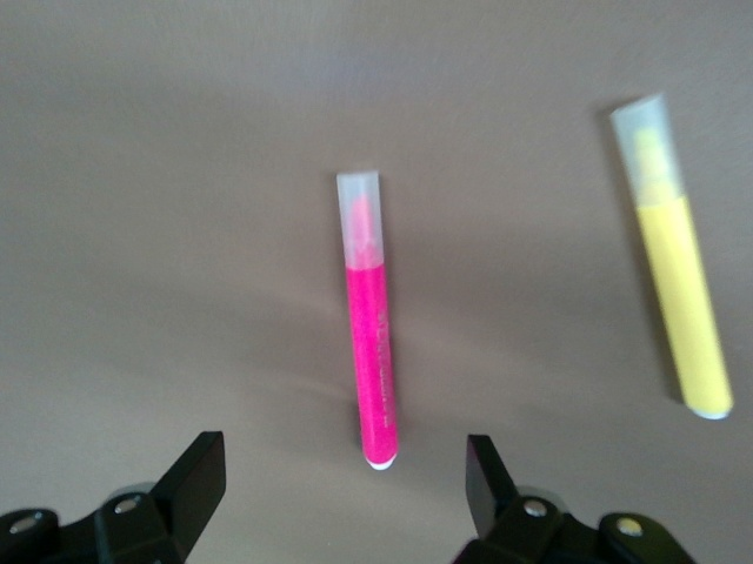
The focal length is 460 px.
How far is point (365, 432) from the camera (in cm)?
20.2
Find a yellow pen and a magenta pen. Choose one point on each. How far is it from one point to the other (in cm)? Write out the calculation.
Yellow pen: at (678, 283), depth: about 17.0 cm
Magenta pen: at (371, 342), depth: about 18.6 cm
Gap across the image: about 11.8 cm
Depth gap = 18.6 - 17.0 = 1.6 cm
Straight-line distance = sqrt(gap across the image^2 + depth gap^2) = sqrt(11.8^2 + 1.6^2) = 11.9 cm
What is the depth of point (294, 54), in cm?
15.7
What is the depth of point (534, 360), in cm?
19.1
